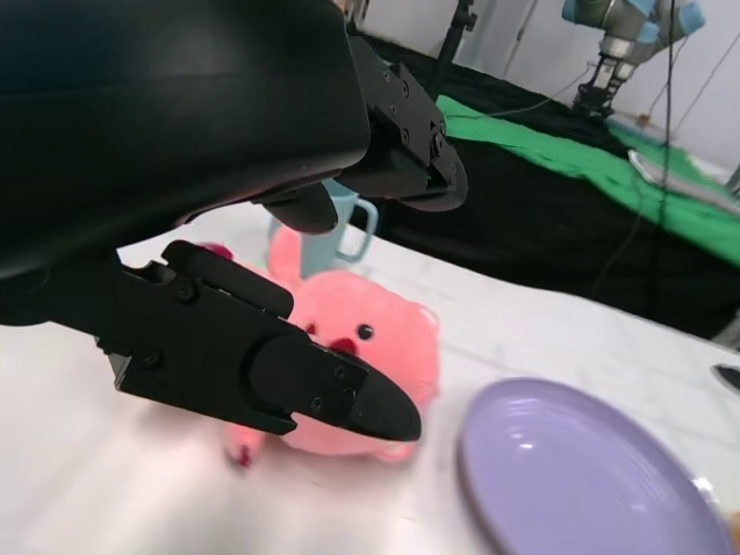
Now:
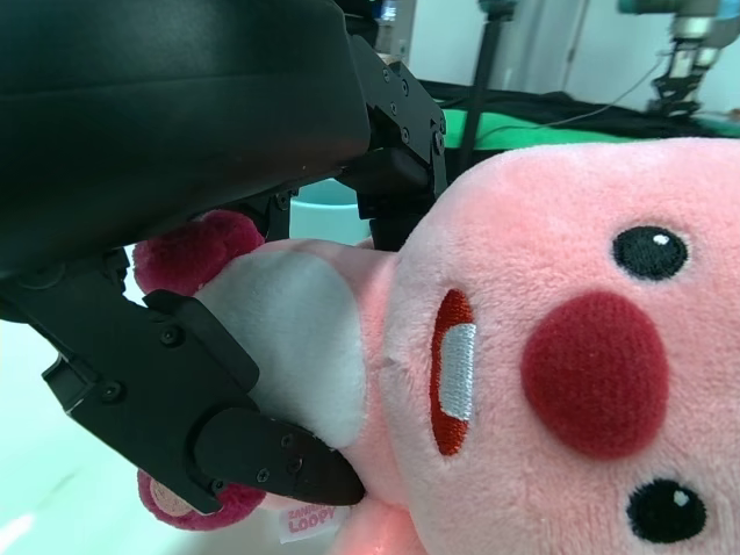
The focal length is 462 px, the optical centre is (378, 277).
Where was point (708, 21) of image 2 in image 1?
[628, 45]
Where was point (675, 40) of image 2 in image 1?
[601, 54]
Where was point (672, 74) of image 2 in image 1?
[594, 84]
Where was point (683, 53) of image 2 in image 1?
[606, 68]
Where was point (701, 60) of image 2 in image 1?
[620, 74]
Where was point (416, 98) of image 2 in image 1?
on the gripper
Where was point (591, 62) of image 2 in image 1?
[536, 45]
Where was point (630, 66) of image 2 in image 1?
[568, 57]
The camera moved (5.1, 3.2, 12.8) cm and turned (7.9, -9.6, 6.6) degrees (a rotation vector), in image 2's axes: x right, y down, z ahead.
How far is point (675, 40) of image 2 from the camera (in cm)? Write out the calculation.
Same point in image 1: (601, 54)
Lens distortion: small
Corrected for the turn = (601, 54) rotated by (-7.9, 9.6, -6.6) degrees = (662, 83)
Shift in y = 83 - 40 = 43 px
Pixels from centre = 83 - 277 = -194 px
Depth = (focal length * move down - pixels from centre * move ahead) / shift = (462 * 3.2 - (-194) * 12.8) / 43 = (1478.4 - (-2483.2)) / 43 = 3961.6 / 43 = 92.1 cm
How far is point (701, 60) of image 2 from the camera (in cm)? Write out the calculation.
Same point in image 1: (620, 74)
Lens distortion: small
Corrected for the turn = (620, 74) rotated by (-7.9, 9.6, -6.6) degrees = (687, 98)
Shift in y = 98 - 60 = 38 px
Pixels from centre = 98 - 277 = -179 px
Depth = (focal length * move down - pixels from centre * move ahead) / shift = (462 * 3.2 - (-179) * 12.8) / 38 = (1478.4 - (-2291.2)) / 38 = 3769.6 / 38 = 99.2 cm
